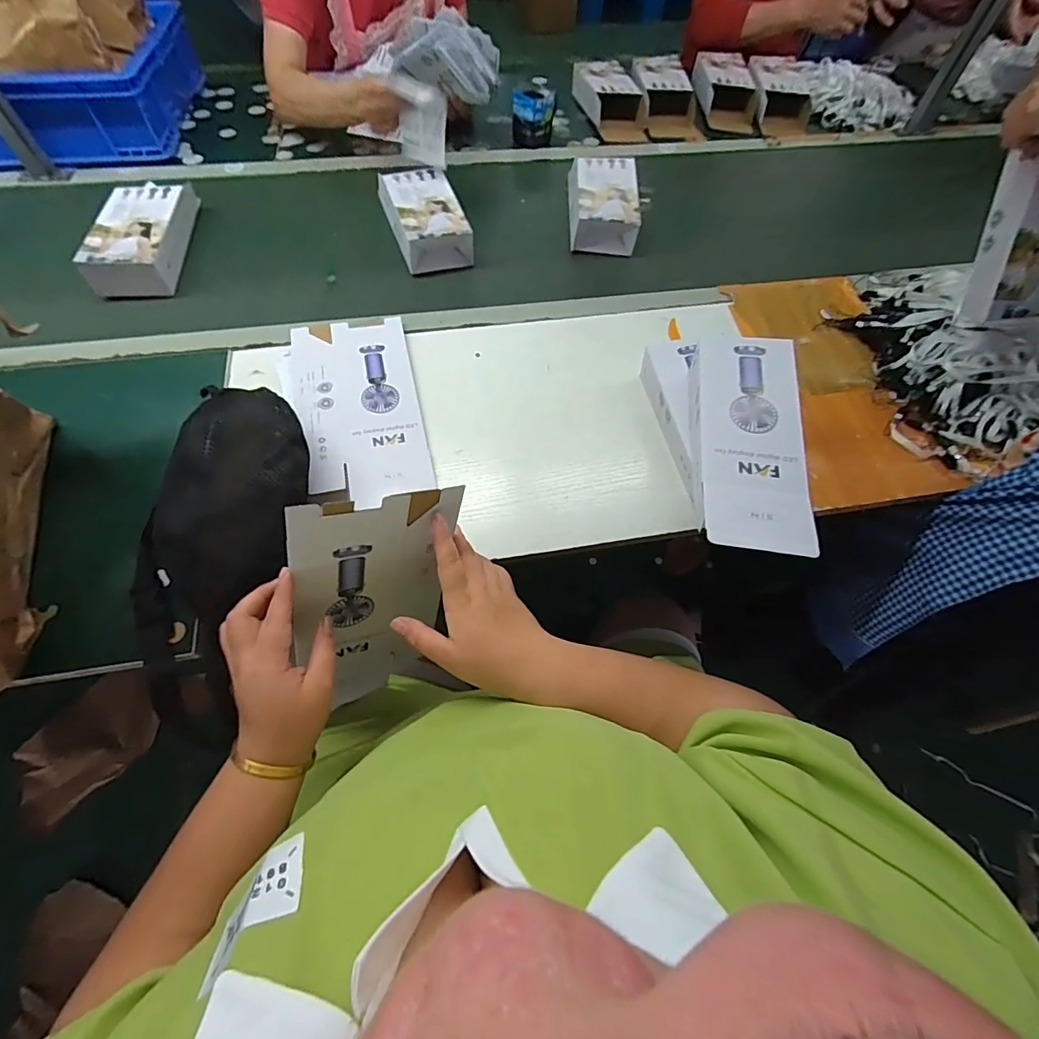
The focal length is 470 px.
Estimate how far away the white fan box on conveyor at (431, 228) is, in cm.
73.1
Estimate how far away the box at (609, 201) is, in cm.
74.3
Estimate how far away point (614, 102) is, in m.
0.901
